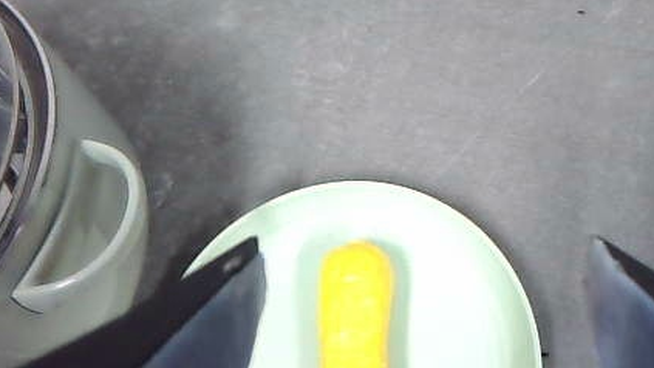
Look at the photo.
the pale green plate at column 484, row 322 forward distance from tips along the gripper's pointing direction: 8 in
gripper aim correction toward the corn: 1 in to the left / 6 in down
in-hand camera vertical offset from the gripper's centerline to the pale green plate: 7 in down
